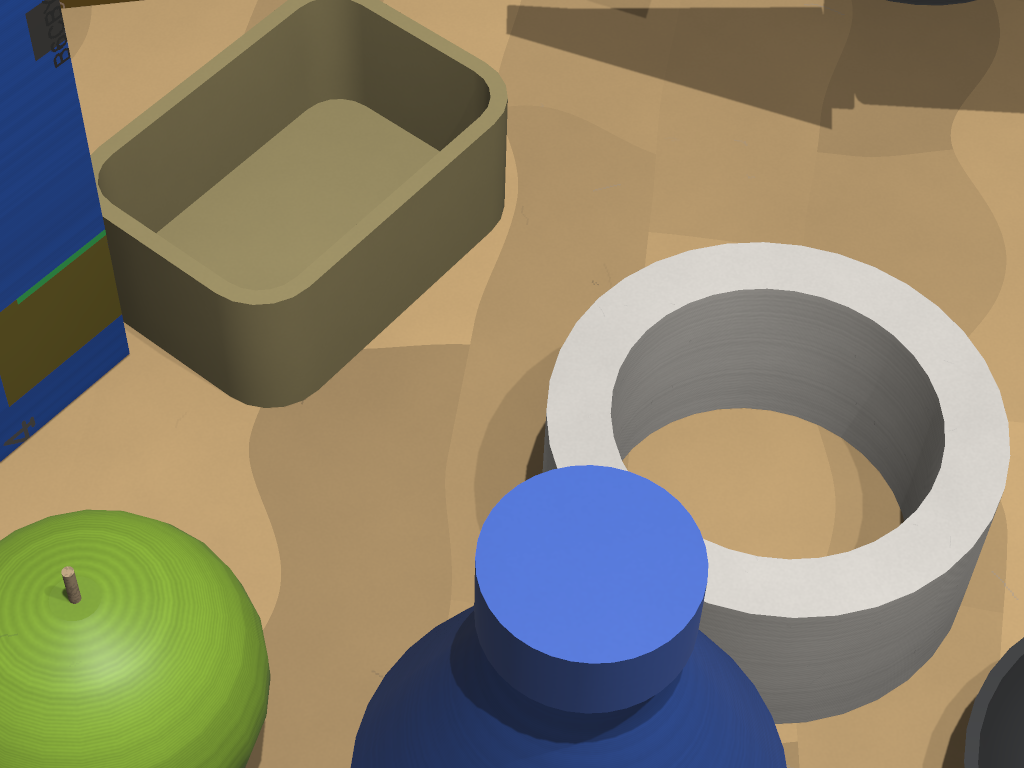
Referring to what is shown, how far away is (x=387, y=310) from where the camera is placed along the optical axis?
54.4 cm

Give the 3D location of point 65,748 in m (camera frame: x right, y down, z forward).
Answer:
(-0.088, 0.072, 0.411)

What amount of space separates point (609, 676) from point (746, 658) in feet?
0.661

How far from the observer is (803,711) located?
47.7 cm

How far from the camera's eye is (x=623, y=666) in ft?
0.854

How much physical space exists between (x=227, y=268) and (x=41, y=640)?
0.539 ft

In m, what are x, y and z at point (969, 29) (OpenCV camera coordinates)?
(0.136, -0.106, 0.622)

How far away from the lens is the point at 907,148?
0.592m

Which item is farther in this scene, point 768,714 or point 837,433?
point 837,433

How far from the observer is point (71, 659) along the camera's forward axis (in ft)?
1.353

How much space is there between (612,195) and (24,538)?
21.2cm

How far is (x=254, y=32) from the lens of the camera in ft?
1.819

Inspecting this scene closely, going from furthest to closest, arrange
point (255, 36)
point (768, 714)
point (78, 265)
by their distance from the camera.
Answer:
point (255, 36)
point (78, 265)
point (768, 714)

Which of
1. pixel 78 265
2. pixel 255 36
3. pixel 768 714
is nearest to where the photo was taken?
pixel 768 714

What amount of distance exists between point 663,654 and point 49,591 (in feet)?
0.633

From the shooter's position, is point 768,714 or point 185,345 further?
point 185,345

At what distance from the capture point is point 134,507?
51.3 centimetres

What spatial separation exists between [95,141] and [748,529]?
21.6cm

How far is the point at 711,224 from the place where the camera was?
22.56 inches

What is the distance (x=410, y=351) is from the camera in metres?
0.544

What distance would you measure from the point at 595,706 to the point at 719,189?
33.1cm

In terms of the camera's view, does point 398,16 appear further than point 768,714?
Yes

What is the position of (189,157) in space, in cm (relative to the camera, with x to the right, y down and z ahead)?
(-8.6, -6.0, 55.6)
